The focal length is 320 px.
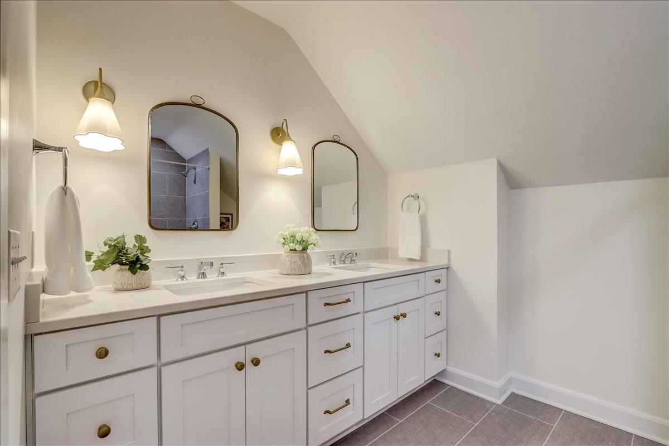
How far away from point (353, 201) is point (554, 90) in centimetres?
146

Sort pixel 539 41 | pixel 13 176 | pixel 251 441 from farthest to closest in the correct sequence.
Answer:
pixel 539 41 > pixel 251 441 > pixel 13 176

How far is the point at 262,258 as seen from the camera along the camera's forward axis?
6.53 feet

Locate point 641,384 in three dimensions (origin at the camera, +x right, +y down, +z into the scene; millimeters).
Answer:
(1794, 942, 1846)

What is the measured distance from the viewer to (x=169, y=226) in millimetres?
1659

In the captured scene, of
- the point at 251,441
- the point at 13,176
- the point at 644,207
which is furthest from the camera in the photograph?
the point at 644,207

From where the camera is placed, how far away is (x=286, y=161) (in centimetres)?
203

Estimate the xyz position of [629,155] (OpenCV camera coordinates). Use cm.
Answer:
(166, -38, 179)

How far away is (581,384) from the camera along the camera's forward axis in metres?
2.05

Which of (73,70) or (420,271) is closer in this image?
(73,70)

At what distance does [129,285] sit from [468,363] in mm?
2208

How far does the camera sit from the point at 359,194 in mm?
2646

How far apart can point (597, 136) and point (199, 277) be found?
2345mm

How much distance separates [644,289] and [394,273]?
1460 mm

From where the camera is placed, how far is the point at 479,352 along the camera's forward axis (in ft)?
7.34

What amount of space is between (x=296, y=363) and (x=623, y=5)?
2109 millimetres

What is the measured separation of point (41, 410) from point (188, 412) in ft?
1.39

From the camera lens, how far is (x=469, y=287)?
2299 mm

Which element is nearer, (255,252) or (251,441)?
(251,441)

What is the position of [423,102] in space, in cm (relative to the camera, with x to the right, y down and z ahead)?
(61, -82, 215)

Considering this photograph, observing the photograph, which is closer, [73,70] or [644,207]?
[73,70]

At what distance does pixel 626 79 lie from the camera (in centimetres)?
154

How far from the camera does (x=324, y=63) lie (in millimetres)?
2297
